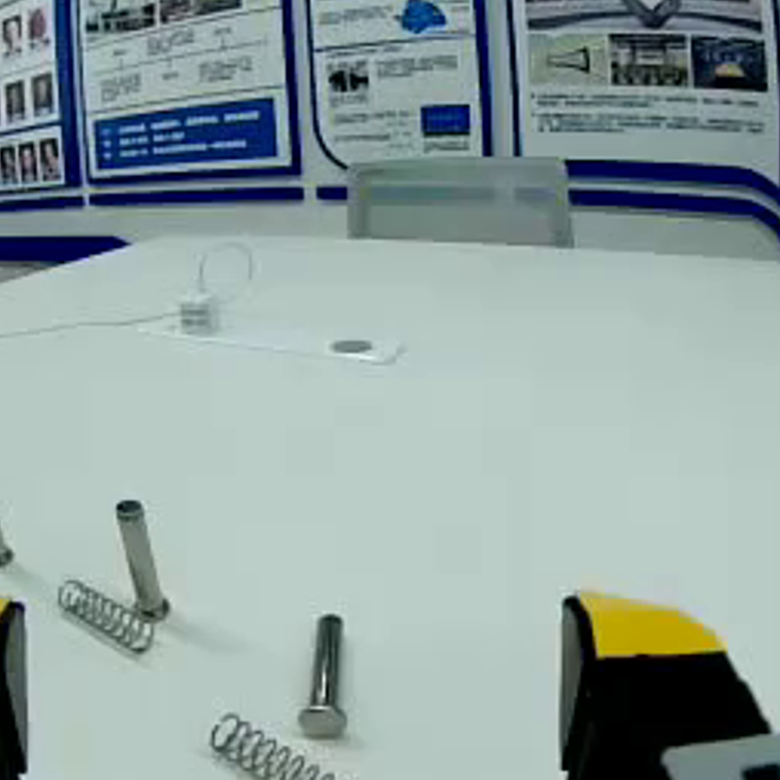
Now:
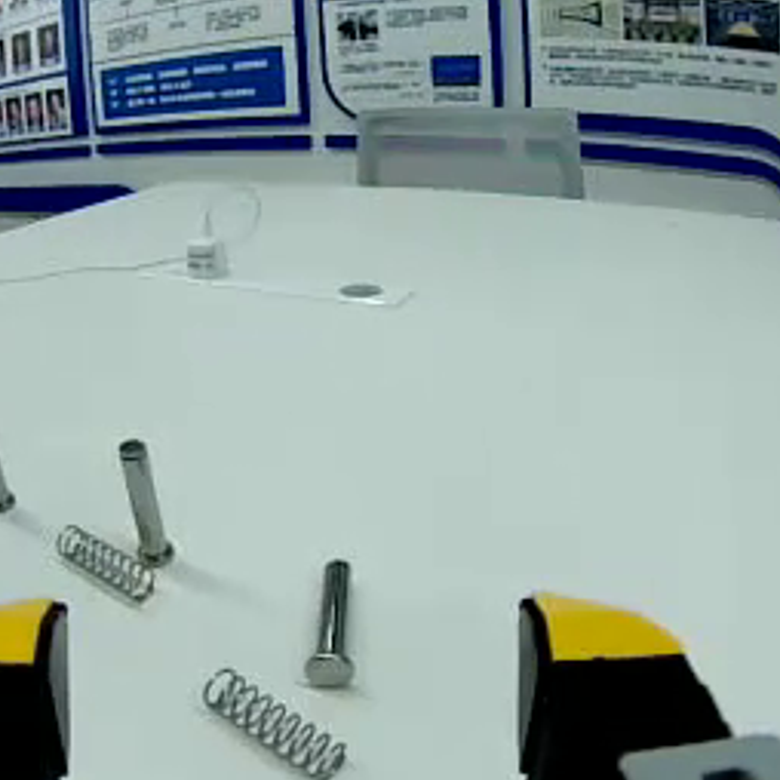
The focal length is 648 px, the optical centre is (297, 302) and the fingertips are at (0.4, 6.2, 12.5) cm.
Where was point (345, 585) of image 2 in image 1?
[337, 638]
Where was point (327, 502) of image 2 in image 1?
[320, 556]
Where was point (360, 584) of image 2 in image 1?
[351, 638]
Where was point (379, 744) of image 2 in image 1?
out of view
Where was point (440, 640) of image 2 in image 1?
[437, 684]
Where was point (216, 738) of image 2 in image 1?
out of view
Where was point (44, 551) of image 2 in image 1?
[45, 603]
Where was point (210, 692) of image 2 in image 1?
[216, 736]
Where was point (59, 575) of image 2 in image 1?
[60, 625]
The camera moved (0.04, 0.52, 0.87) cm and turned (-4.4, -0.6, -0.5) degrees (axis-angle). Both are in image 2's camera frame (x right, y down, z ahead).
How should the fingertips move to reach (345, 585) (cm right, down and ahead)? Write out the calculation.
Match in image 1: (337, 638)
Lens distortion: too large to triangulate
Estimated depth: about 23.1 cm
Right of the camera: about 1.9 cm
Down from the camera: about 10.8 cm
Offset = (right, down, depth) - fingertips = (1.9, 10.8, 23.1) - (0.4, 6.2, 12.5) = (1.5, 4.6, 10.6) cm
Would the fingertips close on that exact spot? no
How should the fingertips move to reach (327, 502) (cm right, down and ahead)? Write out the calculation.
Match in image 1: (320, 556)
Lens distortion: small
With the camera's turn undone = (320, 556) rotated by (4.4, 0.6, 0.5) degrees = (324, 500)
Shift in x = 324 - 327 = -3 px, too small to triangulate
Estimated depth: about 30.2 cm
Right of the camera: about 1.4 cm
Down from the camera: about 9.6 cm
Offset = (right, down, depth) - fingertips = (1.4, 9.6, 30.2) - (0.4, 6.2, 12.5) = (1.0, 3.4, 17.7) cm
Would the fingertips close on that exact spot? no
